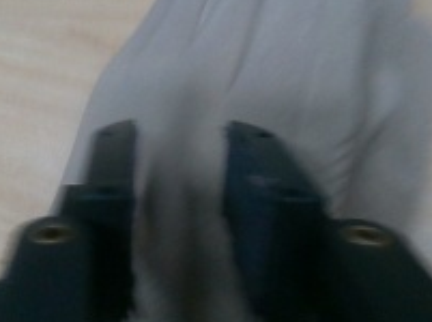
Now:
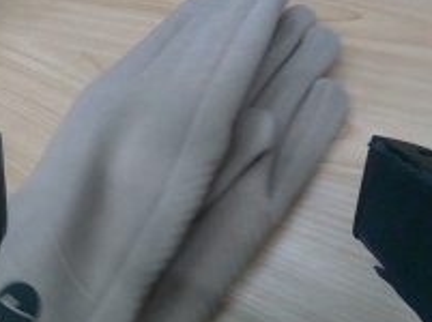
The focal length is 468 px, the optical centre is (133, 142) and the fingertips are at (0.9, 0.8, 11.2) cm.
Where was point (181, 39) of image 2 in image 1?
out of view
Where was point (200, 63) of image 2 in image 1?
[299, 9]
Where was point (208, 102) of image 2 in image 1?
[324, 61]
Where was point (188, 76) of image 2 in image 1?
[285, 28]
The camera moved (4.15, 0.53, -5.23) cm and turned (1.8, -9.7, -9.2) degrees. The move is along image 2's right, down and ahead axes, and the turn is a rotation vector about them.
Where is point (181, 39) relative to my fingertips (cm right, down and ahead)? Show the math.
In image 1: out of view, so can't triangulate
Estimated depth ≈ 19.1 cm
Right of the camera = (x - centre x) * depth / focal length = (181 - 133) * 19.1 / 468 = 2.0 cm
Down from the camera = (y - centre y) * depth / focal length = (39 - 142) * 19.1 / 468 = -4.2 cm
From the fingertips = (right, down, depth) - fingertips = (2.0, -4.2, 19.1) - (0.9, 0.8, 11.2) = (1.1, -5.0, 7.9) cm
Between the fingers? no
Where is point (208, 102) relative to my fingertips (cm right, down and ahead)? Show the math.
In image 1: (324, 61)
Lens distortion: small
Corrected for the turn = (324, 61) rotated by (-1.8, 9.7, 9.2) degrees = (434, 110)
Shift in x = 434 - 208 = 226 px
Pixels from centre = 434 - 133 = 301 px
Depth = (focal length * move right - pixels from centre * move ahead) / shift = (468 * 4.15 - 301 * (-5.23)) / 226 = (1942.2 - (-1574.23)) / 226 = 3516.43 / 226 = 15.6 cm
Right of the camera = (x - centre x) * depth / focal length = (208 - 133) * 15.6 / 468 = 2.5 cm
Down from the camera = (y - centre y) * depth / focal length = (102 - 142) * 15.6 / 468 = -1.3 cm
From the fingertips = (right, down, depth) - fingertips = (2.5, -1.3, 15.6) - (0.9, 0.8, 11.2) = (1.6, -2.1, 4.4) cm
Between the fingers? no
